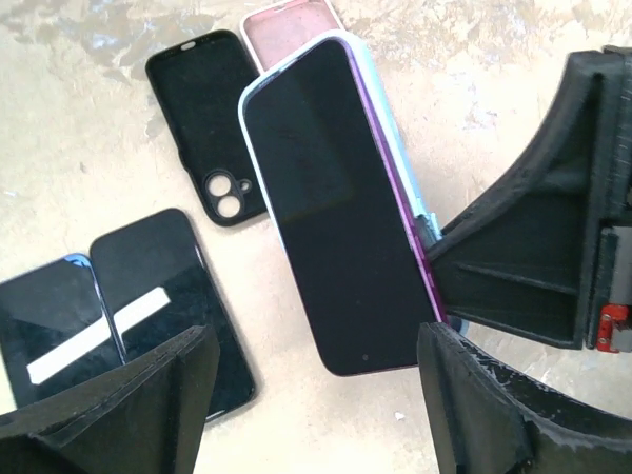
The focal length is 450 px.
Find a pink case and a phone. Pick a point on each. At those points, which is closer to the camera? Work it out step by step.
Pink case: pixel (292, 21), depth ≈ 36.3 cm
Phone: pixel (316, 132), depth ≈ 20.2 cm
Compare the depths: 20.2 < 36.3
Closer to the camera: phone
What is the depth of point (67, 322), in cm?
29.7
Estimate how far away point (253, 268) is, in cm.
31.8
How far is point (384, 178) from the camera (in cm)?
18.6
